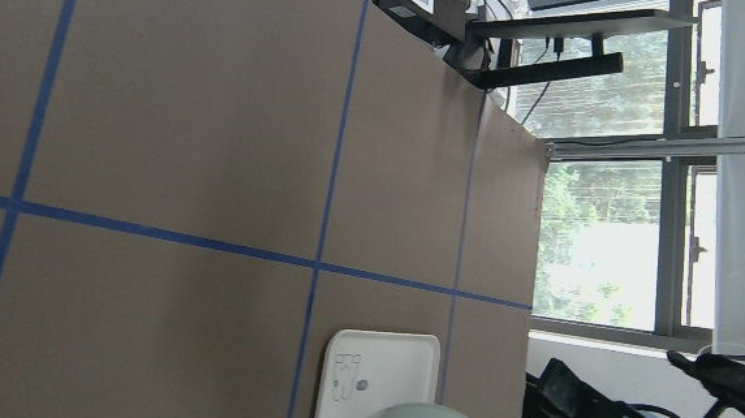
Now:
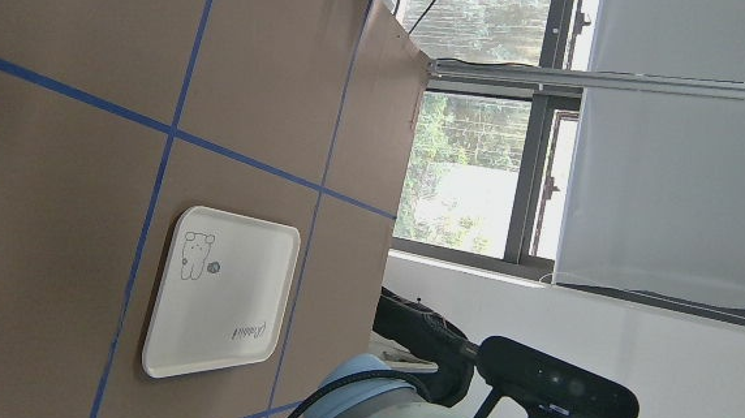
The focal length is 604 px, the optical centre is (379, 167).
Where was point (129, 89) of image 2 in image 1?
[278, 235]
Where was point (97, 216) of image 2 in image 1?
[260, 354]
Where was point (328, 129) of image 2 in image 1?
[455, 234]
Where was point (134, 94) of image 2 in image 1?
[283, 239]
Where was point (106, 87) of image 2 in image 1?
[260, 238]
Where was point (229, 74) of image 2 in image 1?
[361, 203]
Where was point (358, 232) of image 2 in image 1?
[495, 329]
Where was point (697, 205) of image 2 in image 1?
out of view
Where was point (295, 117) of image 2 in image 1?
[422, 229]
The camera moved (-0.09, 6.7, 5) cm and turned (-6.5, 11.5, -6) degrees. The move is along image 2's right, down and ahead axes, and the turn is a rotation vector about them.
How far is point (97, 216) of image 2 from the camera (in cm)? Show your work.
Same point in image 1: (260, 354)
Lens distortion: small
Corrected for the turn = (260, 354) rotated by (6.5, -11.5, 6) degrees = (116, 270)
Parallax in y = 270 - 216 = 54 px
Pixels from centre = 270 - 167 = 103 px
Depth = (focal length * move down - pixels from centre * move ahead) / parallax = (604 * 6.7 - 103 * 5) / 54 = (4046.8 - 515) / 54 = 3531.8 / 54 = 65.4 cm
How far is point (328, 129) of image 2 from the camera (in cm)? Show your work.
Same point in image 1: (455, 234)
Lens distortion: small
Corrected for the turn = (455, 234) rotated by (6.5, -11.5, 6) degrees = (330, 166)
Parallax in y = 166 - 129 = 37 px
Pixels from centre = 166 - 167 = -1 px
Depth = (focal length * move down - pixels from centre * move ahead) / parallax = (604 * 6.7 - (-1) * 5) / 37 = (4046.8 - (-5)) / 37 = 4051.8 / 37 = 109.5 cm
